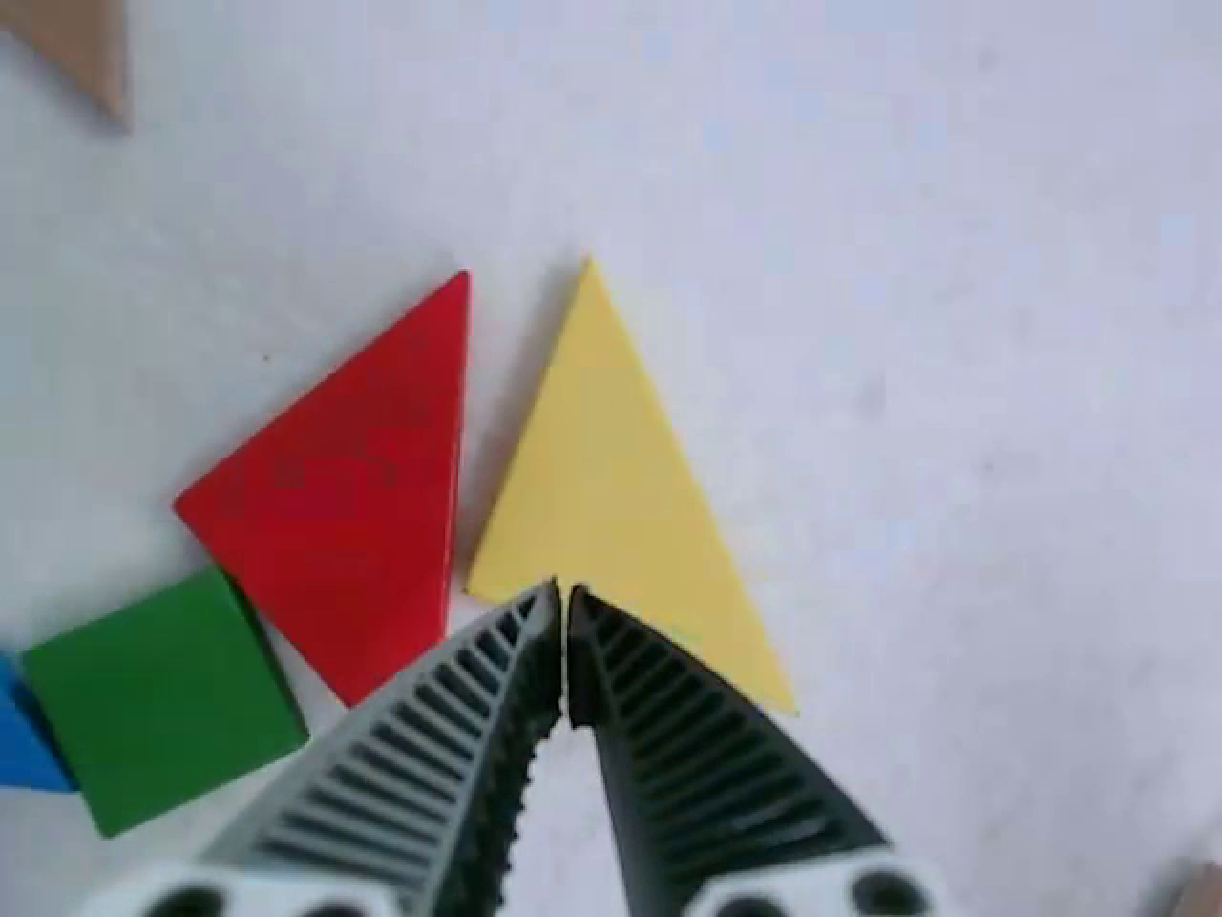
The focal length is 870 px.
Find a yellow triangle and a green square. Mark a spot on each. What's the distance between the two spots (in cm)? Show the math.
Yellow triangle: at (611, 497), depth ≈ 15.3 cm
Green square: at (155, 698), depth ≈ 14.0 cm
Offset across the image ≈ 8.0 cm
Depth offset = 15.3 - 14.0 = 1.3 cm
Straight-line distance = √(offset across the image² + depth offset²) = √(8.0² + 1.3²) = 8.1 cm
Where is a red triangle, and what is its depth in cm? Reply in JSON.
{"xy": [354, 497], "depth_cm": 14.8}
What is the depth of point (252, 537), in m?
0.146
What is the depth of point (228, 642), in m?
0.141
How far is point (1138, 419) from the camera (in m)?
0.175
